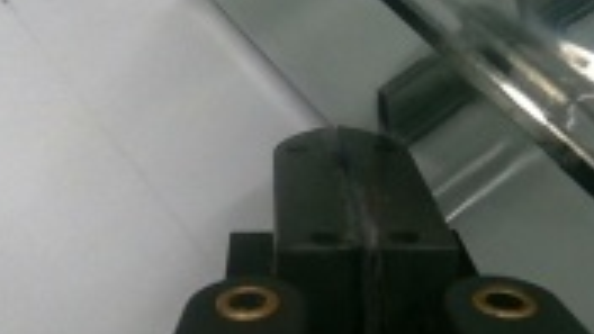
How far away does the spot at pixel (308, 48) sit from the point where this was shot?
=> 12.2 centimetres
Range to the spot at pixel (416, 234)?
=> 8.5 centimetres
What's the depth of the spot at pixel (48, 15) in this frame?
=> 14.0 centimetres
